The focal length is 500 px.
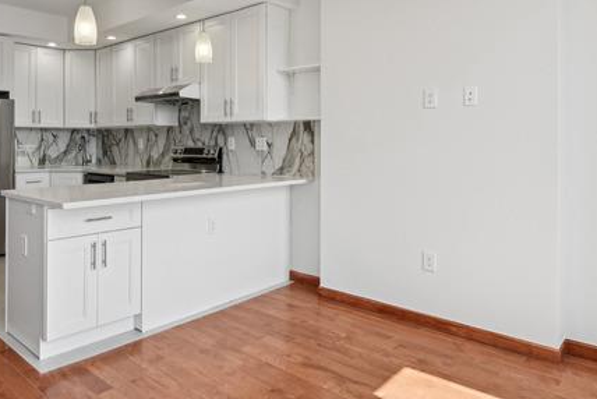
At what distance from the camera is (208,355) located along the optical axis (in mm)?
2838

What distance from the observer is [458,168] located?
321 centimetres

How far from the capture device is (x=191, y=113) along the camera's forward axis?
16.6 feet

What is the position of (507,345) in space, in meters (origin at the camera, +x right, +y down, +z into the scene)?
(1.19, 0.82, 3.12)

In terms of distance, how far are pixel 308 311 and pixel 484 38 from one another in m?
2.13

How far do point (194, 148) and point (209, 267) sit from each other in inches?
69.8

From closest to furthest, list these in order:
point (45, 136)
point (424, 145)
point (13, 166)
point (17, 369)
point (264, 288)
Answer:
1. point (17, 369)
2. point (424, 145)
3. point (264, 288)
4. point (13, 166)
5. point (45, 136)

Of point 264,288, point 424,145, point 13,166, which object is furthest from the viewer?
point 13,166

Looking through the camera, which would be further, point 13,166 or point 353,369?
point 13,166

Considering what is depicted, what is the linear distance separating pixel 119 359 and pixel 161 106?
9.79ft

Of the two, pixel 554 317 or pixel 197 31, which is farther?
pixel 197 31

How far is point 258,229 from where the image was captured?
3922mm

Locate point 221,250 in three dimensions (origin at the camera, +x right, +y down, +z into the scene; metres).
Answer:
(-0.57, 0.35, 3.59)

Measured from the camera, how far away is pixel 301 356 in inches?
114

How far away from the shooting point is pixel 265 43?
13.0 ft

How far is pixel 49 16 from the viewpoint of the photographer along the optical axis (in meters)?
4.98

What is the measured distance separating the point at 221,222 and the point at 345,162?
3.36ft

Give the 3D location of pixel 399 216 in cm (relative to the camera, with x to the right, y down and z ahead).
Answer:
(67, 10, 352)

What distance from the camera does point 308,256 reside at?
4.26 m

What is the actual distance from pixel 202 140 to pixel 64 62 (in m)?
2.14

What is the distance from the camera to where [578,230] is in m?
3.04

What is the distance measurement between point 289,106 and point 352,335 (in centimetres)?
194

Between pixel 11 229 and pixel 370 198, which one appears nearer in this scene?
pixel 11 229
